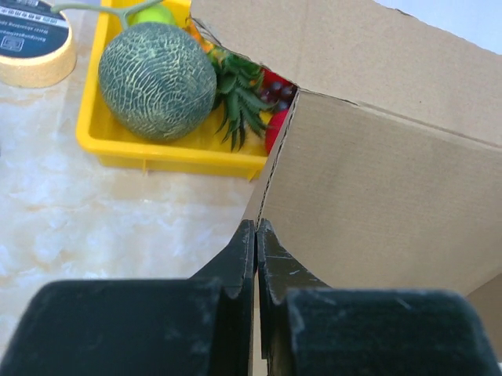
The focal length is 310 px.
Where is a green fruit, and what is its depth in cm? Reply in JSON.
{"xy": [158, 76], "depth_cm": 27.8}
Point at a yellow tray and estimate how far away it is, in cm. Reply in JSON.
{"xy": [199, 153], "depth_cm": 31.6}
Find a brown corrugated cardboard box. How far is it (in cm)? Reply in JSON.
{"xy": [379, 189], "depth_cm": 18.0}
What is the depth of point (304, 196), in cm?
17.8
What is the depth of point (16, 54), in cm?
32.0
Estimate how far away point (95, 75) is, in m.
0.31
